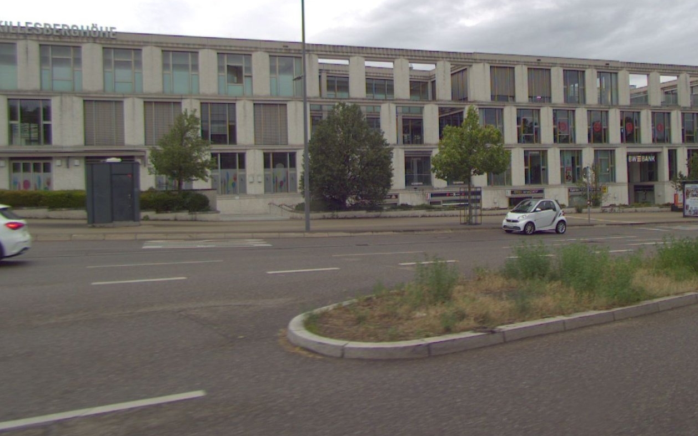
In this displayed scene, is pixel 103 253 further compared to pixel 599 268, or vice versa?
pixel 103 253

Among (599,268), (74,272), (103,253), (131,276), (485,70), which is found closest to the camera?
(599,268)

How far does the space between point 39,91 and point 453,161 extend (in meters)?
32.4

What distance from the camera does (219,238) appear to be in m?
18.6

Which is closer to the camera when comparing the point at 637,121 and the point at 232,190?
the point at 232,190

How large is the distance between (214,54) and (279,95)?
19.7 ft

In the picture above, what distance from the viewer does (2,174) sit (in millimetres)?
41330

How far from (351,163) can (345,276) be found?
23259 mm

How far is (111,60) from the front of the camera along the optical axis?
43.2 meters

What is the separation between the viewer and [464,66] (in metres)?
51.7

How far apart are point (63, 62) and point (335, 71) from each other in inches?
953

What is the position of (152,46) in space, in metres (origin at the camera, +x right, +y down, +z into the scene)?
(-15.39, -13.04, 43.43)

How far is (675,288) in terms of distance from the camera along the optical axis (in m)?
7.18

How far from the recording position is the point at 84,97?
42.6m

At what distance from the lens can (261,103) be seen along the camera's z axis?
151 feet

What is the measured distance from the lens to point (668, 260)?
26.6ft

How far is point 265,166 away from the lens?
46544mm

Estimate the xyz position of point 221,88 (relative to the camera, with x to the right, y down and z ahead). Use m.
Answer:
(-10.43, -10.31, 45.28)

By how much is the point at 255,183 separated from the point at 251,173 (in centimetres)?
93

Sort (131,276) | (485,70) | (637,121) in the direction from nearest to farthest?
(131,276)
(485,70)
(637,121)

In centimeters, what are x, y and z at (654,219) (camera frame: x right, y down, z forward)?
(1692, 14, 2931)

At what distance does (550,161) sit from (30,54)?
45855 mm

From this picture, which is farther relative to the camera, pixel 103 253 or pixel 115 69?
pixel 115 69
